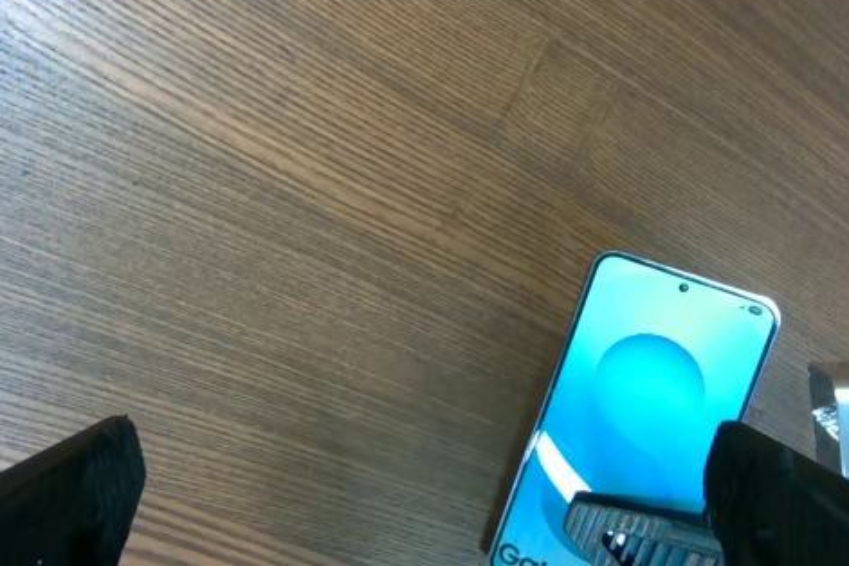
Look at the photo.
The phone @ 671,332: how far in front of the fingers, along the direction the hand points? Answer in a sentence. The forward distance from the fingertips along the approach axis to the phone @ 671,332 is 13.5 centimetres.
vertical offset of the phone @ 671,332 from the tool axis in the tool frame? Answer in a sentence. For the arm to point straight at the phone @ 671,332, its up/down shift in the gripper's frame is 7.1 centimetres down.
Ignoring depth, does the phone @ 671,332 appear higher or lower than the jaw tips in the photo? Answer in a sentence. The phone @ 671,332 is higher in the photo.
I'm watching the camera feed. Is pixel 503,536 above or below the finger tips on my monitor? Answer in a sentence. Pixel 503,536 appears below the finger tips in the 2D image.
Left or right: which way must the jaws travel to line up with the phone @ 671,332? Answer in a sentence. Relative to the gripper, the phone @ 671,332 is on the right.
